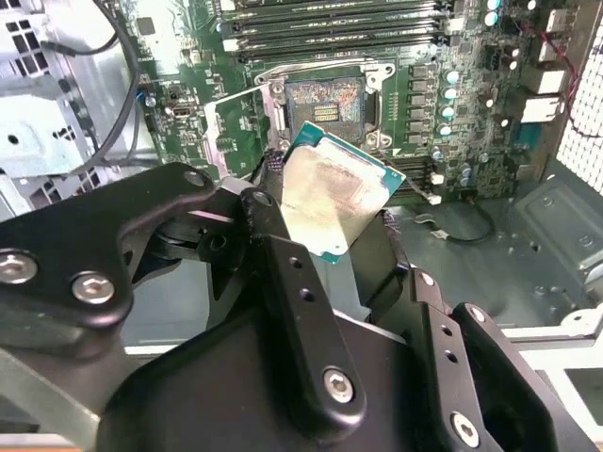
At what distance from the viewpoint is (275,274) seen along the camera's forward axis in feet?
0.265

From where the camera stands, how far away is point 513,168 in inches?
11.75

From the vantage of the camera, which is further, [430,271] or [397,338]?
[430,271]

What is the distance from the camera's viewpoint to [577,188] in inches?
9.71

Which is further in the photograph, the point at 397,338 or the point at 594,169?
the point at 594,169

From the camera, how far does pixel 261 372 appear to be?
0.065 meters

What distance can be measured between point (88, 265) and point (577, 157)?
29.2cm

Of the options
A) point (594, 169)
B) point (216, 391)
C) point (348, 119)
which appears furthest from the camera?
point (348, 119)

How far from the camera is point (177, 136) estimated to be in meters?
0.304

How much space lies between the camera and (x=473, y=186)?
1.070 feet

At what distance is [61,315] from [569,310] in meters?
0.245

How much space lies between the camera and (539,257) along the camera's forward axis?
249 millimetres

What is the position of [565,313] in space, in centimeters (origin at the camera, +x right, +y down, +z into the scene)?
(15.1, 5.0, 20.9)

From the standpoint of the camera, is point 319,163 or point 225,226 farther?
point 319,163

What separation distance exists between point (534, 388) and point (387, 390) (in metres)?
0.041

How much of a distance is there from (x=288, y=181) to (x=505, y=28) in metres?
0.217

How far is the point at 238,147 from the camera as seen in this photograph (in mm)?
308

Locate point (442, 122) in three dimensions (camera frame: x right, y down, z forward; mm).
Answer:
(112, -80, 292)

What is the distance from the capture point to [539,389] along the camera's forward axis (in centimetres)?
8.8

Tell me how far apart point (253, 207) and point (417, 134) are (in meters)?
0.227

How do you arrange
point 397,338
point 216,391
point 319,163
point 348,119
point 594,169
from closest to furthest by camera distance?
point 216,391, point 397,338, point 319,163, point 594,169, point 348,119

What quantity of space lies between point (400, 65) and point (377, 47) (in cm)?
2.2

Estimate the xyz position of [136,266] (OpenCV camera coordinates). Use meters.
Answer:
(-0.039, 0.010, 0.089)
